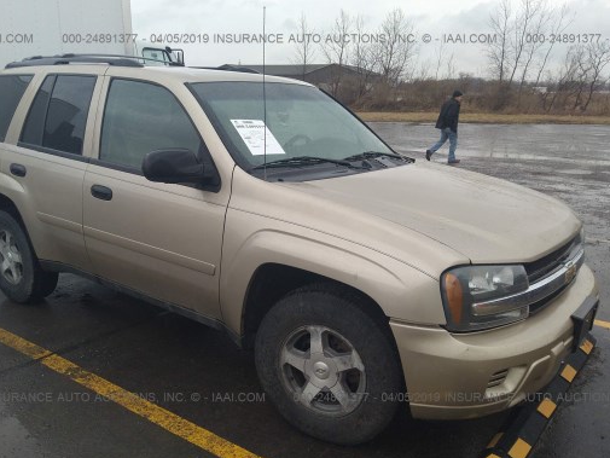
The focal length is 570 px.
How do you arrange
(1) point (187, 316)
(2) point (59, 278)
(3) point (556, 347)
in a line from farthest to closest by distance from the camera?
1. (2) point (59, 278)
2. (1) point (187, 316)
3. (3) point (556, 347)

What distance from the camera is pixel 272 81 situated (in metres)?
3.99

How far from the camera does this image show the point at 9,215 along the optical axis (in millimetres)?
4335

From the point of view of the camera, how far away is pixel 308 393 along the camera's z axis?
2.82 m

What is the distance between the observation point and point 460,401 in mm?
2425

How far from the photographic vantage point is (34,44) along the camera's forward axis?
939 centimetres

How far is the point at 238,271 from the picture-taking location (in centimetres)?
291

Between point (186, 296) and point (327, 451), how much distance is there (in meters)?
1.16

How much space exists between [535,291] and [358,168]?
1.30 m

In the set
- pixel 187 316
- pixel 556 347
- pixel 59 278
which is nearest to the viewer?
pixel 556 347

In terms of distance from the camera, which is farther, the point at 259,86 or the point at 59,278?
the point at 59,278

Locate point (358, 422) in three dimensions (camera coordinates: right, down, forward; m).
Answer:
(0.25, 0.91, 2.67)

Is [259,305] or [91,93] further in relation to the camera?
[91,93]

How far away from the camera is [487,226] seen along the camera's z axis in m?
2.76

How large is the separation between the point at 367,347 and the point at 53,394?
192cm

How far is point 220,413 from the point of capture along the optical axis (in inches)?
121

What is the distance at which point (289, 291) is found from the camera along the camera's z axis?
2971 millimetres

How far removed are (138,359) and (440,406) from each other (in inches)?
81.5

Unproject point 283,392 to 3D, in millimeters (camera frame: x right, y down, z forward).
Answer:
(-111, 834, 2889)

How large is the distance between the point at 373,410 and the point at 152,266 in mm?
1546

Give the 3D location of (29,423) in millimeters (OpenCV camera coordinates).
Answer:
(-1460, 1030, 2942)

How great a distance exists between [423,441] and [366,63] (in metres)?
46.7
